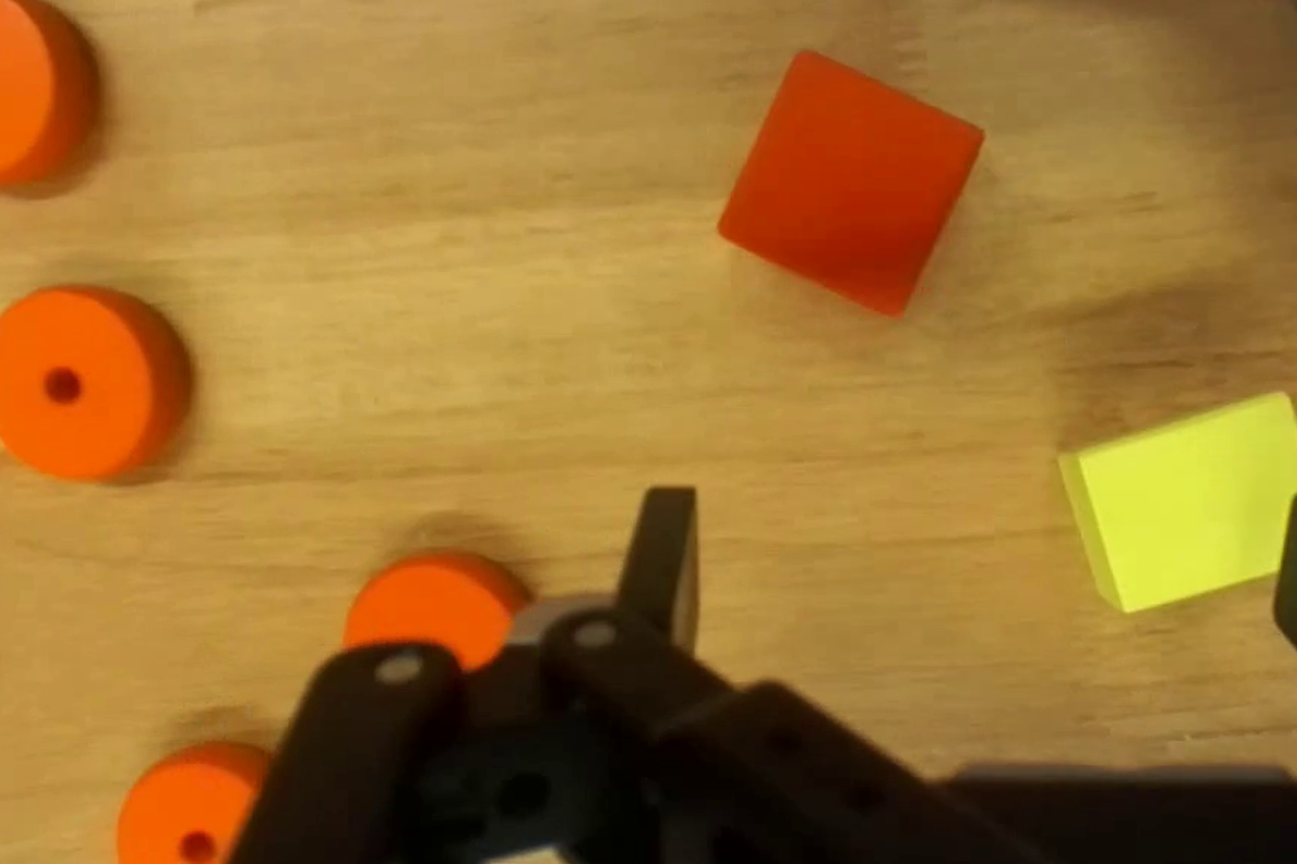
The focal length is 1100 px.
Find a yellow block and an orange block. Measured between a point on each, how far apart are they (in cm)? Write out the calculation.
Yellow block: pixel (1179, 489), depth: about 17.5 cm
Orange block: pixel (861, 157), depth: about 17.2 cm
Offset across the image: about 7.3 cm
Depth offset = 17.5 - 17.2 = 0.3 cm
Total distance = sqrt(offset across the image^2 + depth offset^2) = sqrt(7.3^2 + 0.3^2) = 7.3 cm
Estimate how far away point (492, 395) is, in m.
0.21
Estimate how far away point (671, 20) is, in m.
0.20
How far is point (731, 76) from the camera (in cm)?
20.0
